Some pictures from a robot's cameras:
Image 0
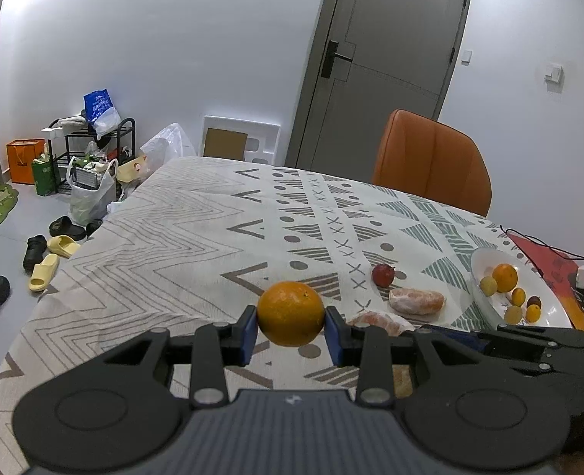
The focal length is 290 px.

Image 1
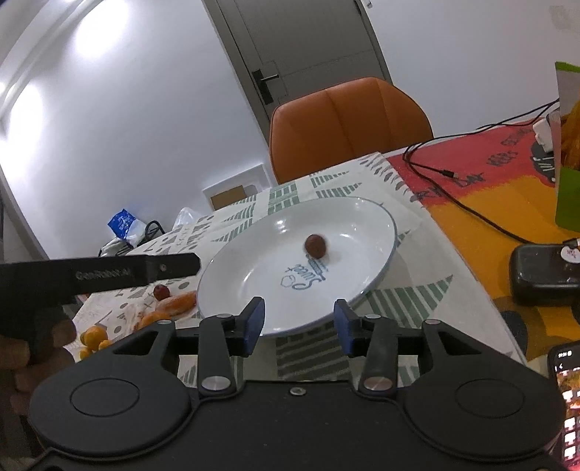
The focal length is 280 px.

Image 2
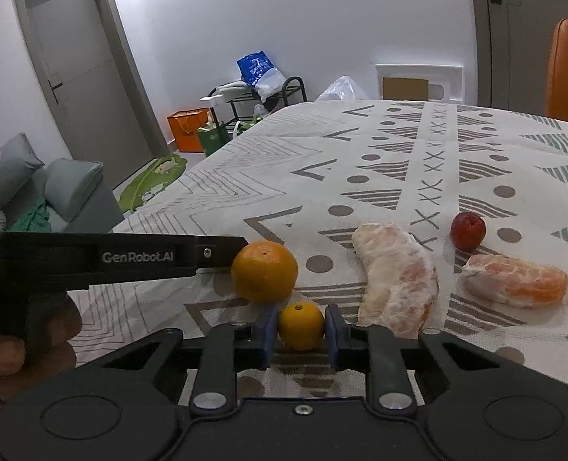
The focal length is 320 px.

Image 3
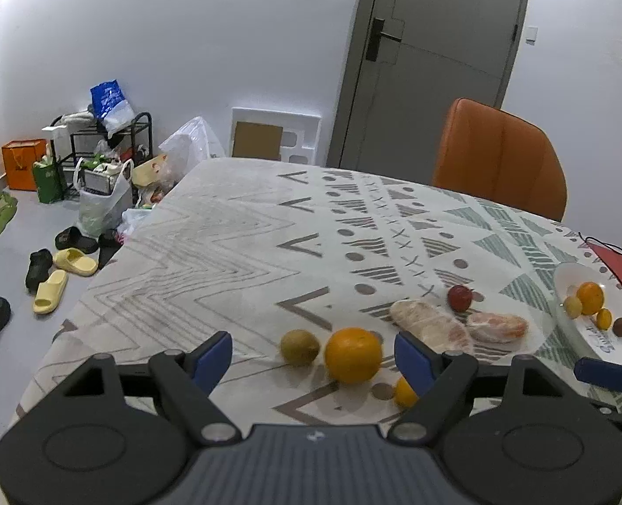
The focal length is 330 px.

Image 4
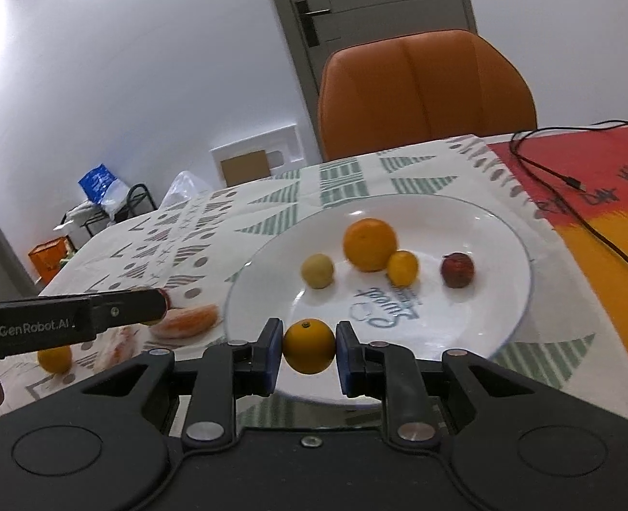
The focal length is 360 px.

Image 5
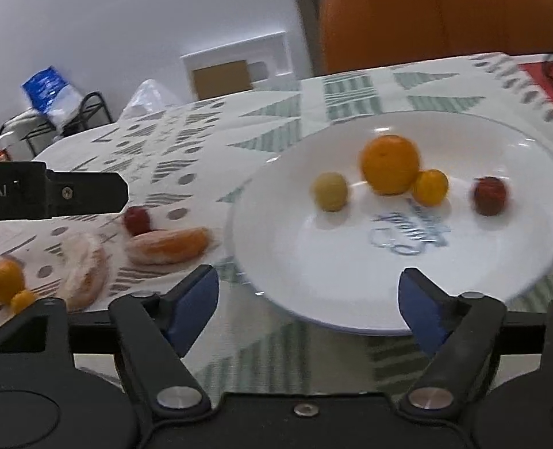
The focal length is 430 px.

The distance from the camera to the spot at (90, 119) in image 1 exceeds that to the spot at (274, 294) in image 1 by 1.25m.
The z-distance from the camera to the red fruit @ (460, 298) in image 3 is 0.27m.
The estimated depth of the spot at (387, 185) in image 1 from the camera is 0.36m.
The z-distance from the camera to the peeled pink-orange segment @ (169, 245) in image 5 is 0.30m.
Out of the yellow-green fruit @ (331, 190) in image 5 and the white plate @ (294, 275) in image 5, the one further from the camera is the yellow-green fruit.
